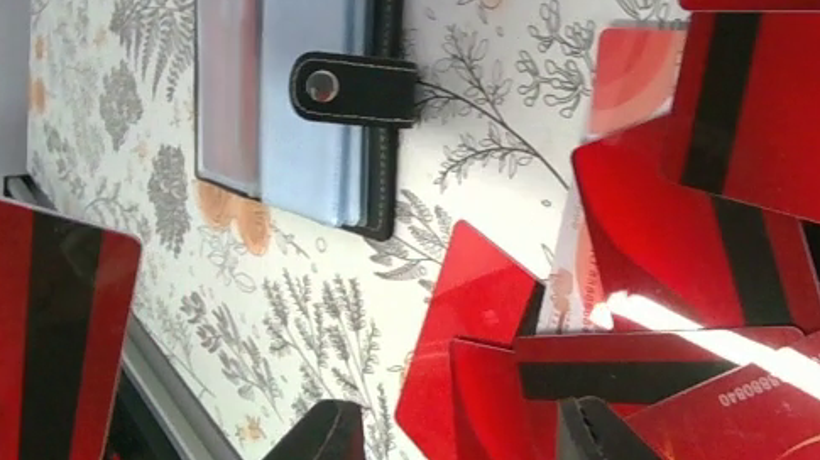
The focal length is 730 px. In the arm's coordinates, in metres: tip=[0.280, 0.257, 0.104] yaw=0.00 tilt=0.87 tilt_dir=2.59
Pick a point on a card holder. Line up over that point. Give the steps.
Card holder: pixel (301, 88)
Going straight down, the gripper lands at: (772, 323)
Gap right in the image ≈ -0.130 m
Gap up in the image ≈ 0.060 m
Image right, in the arm's axes = (cos(yaw), sin(yaw)) = (cos(0.00), sin(0.00)) = (1.000, 0.000)
Image up, in the arm's axes = (-sin(yaw), cos(yaw)) = (0.000, 1.000)
Move = gap right × image right + gap up × image up = -0.130 × (1.000, 0.000) + 0.060 × (0.000, 1.000) = (-0.130, 0.060) m
Target = tip + move = (0.280, 0.257) + (-0.130, 0.060) = (0.150, 0.317) m
Length of the move = √((-0.130)² + 0.060²) = 0.143 m
Lined up before moving (within 0.02 m)? 0.143 ≥ 0.02, so no
